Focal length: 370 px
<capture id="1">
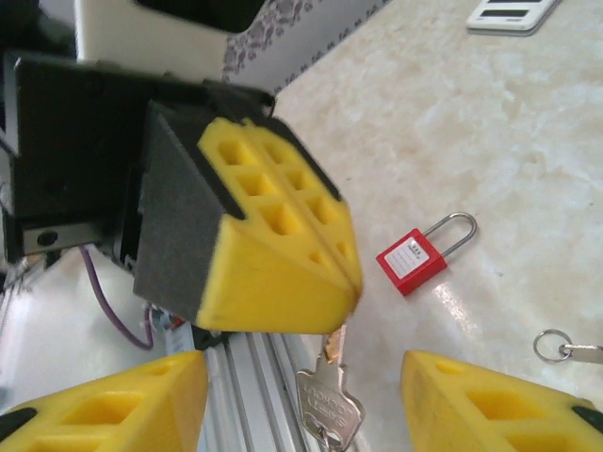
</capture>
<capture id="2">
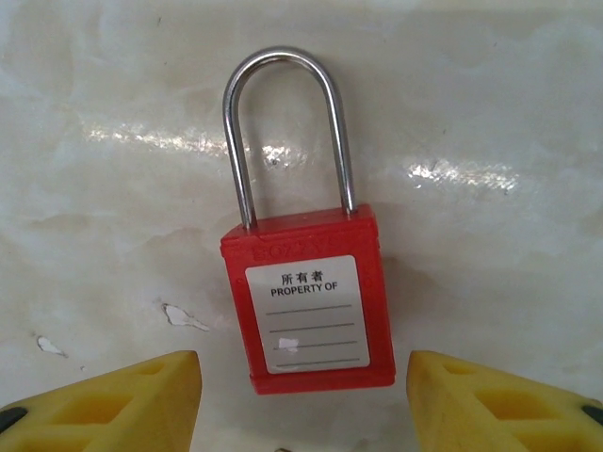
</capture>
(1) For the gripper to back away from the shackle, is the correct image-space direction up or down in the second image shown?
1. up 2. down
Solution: 2
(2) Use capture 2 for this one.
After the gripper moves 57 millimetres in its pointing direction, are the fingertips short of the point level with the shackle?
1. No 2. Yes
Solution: 1
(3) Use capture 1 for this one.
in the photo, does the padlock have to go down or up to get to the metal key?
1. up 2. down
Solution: 2
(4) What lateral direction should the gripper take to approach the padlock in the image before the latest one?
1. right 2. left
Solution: 1
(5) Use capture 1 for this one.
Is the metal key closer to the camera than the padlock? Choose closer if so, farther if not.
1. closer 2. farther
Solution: 1
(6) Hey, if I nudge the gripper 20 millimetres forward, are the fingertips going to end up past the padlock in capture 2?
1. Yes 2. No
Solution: 1
